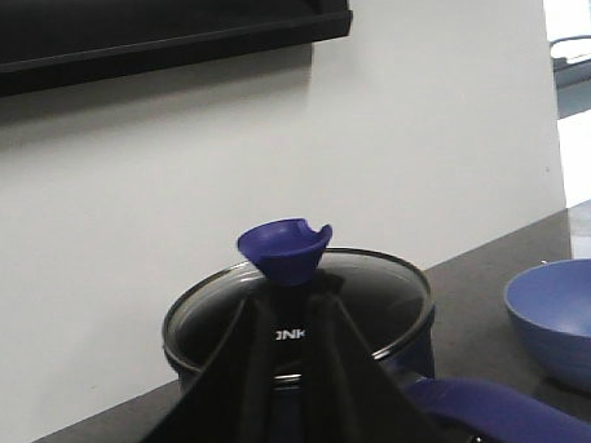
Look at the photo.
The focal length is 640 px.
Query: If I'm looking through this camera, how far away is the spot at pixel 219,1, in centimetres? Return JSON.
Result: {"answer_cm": 54.8}
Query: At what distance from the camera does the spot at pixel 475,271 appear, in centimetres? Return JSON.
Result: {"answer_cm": 75.9}
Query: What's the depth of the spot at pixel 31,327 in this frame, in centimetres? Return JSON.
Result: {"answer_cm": 57.2}
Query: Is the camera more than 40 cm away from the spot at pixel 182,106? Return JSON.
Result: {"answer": true}
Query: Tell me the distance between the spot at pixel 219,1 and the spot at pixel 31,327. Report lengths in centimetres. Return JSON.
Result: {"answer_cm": 33.0}
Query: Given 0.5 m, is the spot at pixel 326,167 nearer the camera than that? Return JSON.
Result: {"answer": false}
